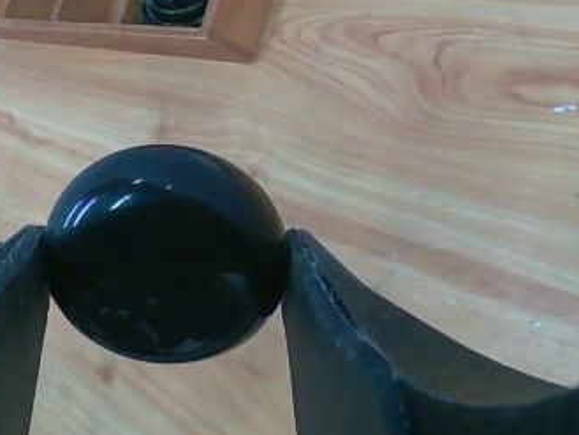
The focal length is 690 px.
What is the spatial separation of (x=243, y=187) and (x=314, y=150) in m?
0.27

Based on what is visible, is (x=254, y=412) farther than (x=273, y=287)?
Yes

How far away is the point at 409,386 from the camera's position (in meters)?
0.07

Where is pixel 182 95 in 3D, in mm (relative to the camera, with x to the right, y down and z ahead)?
(-76, -86, 477)

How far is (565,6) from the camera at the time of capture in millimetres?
334

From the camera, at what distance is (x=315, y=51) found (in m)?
0.41

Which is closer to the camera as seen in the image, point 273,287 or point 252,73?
point 273,287

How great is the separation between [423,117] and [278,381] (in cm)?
16.4

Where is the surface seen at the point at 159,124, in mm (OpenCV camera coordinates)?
(-94, -67, 486)

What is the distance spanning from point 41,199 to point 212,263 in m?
0.47

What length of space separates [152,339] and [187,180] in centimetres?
3.5

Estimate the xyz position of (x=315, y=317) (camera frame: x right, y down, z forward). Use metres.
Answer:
(0.004, 0.016, 0.113)

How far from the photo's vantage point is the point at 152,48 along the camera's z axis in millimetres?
481

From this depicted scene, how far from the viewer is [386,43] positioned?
15.25 inches

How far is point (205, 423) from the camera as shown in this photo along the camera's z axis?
41.7cm

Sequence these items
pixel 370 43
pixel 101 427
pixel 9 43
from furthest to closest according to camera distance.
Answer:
pixel 9 43, pixel 101 427, pixel 370 43

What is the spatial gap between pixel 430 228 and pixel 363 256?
0.04 m

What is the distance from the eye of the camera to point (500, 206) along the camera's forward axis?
0.34 m

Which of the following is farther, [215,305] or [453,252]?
[453,252]

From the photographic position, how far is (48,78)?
58.2 centimetres

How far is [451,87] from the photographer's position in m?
0.36

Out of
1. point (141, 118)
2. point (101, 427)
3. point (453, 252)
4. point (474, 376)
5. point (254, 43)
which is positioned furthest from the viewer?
point (141, 118)
